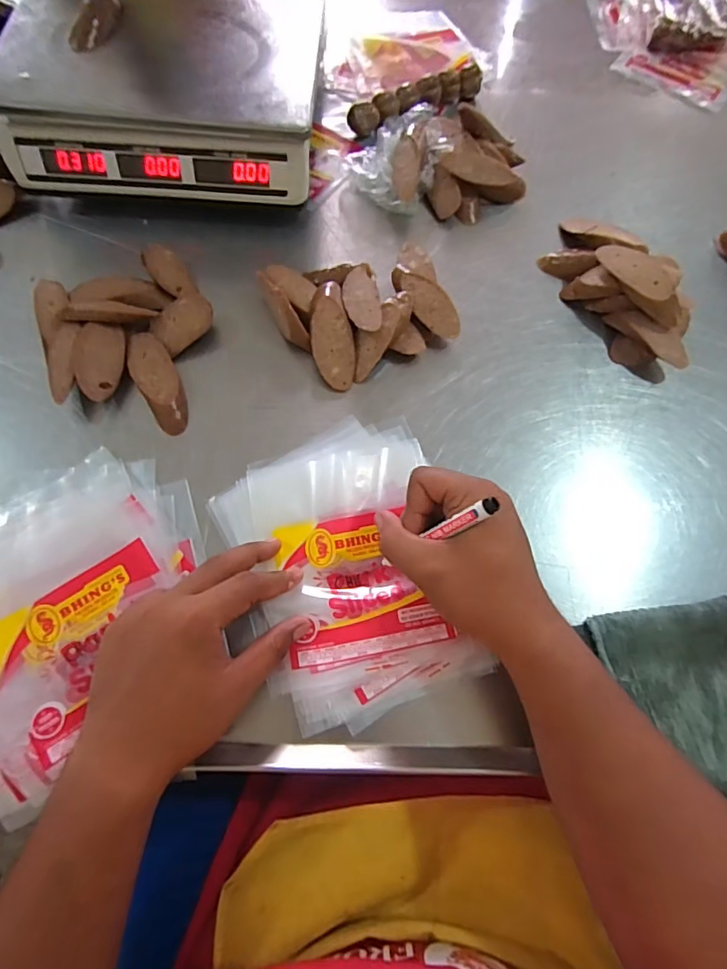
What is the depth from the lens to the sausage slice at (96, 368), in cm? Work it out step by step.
Opposite edges: (101, 323), (95, 403)
Real size across the line of sight ≈ 7.3 cm
Size in the image = √((101 - 95)² + (403 - 323)²) = 80 px
Focal length ≈ 490 px
Distance = focal length · real size / size in the image = 490 · 7.3 / 80 = 44.7 cm
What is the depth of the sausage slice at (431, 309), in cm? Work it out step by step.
Opposite edges: (403, 270), (454, 339)
Real size across the line of sight ≈ 8.6 cm
Size in the image = √((454 - 403)² + (339 - 270)²) = 86 px
Distance = focal length · real size / size in the image = 490 · 8.6 / 86 = 49.0 cm
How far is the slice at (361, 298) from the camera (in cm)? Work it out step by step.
Opposite edges: (357, 265), (373, 332)
Real size across the line of sight ≈ 6.7 cm
Size in the image = √((373 - 357)² + (332 - 265)²) = 69 px
Distance = focal length · real size / size in the image = 490 · 6.7 / 69 = 47.6 cm
